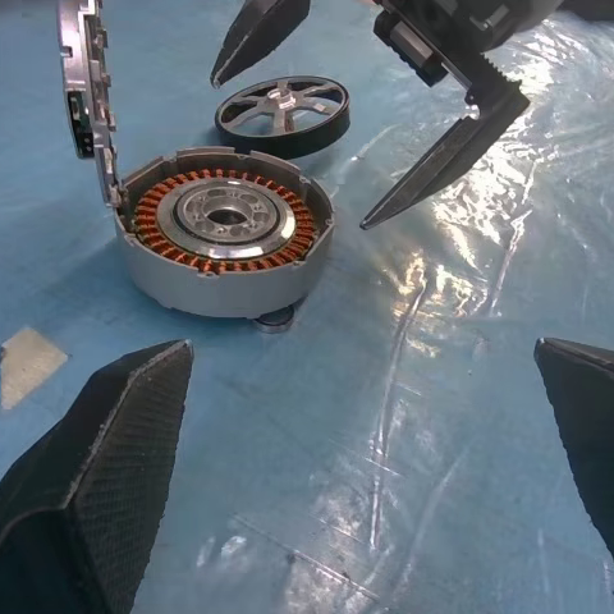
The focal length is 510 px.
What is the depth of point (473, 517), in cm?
16.6
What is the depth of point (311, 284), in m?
0.218
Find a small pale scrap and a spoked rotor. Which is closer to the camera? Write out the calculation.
Small pale scrap: at (27, 358), depth ≈ 18.5 cm
Spoked rotor: at (283, 113), depth ≈ 29.3 cm
Comparison: 18.5 < 29.3
Closer to the camera: small pale scrap
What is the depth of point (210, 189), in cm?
22.4
